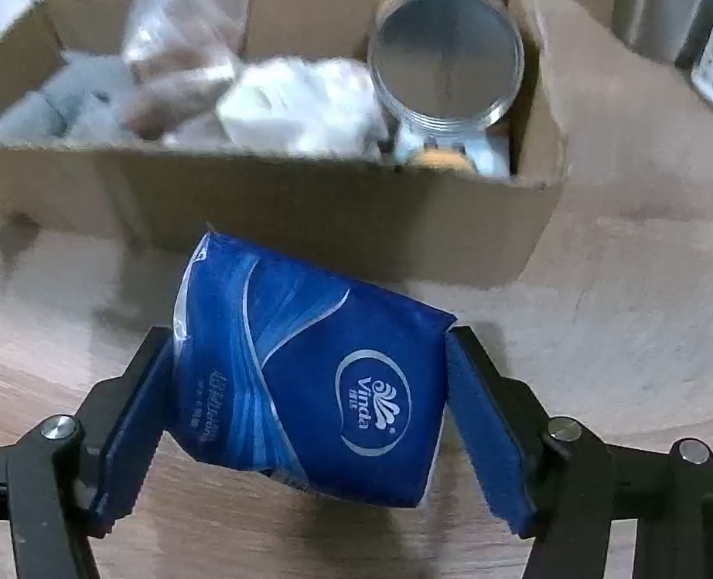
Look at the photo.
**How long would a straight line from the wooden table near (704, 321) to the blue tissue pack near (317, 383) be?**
They're about 168 mm apart.

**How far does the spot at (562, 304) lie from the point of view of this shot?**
The depth is 172 mm.

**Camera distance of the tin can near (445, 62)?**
Close to 147 mm.

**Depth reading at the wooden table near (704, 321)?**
164 mm or so.

